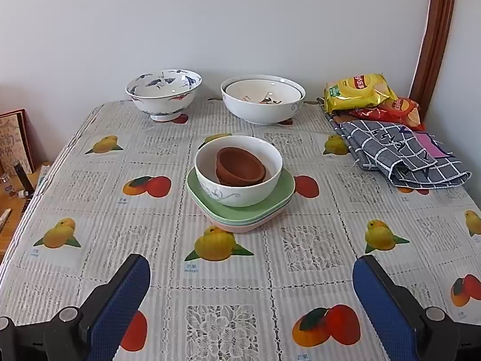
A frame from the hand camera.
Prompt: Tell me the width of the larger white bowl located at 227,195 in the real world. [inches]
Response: 4.7 in

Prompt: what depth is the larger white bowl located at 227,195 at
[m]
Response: 0.342 m

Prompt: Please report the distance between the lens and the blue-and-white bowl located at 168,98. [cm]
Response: 52.3 cm

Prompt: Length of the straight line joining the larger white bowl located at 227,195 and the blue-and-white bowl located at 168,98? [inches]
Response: 11.7 in

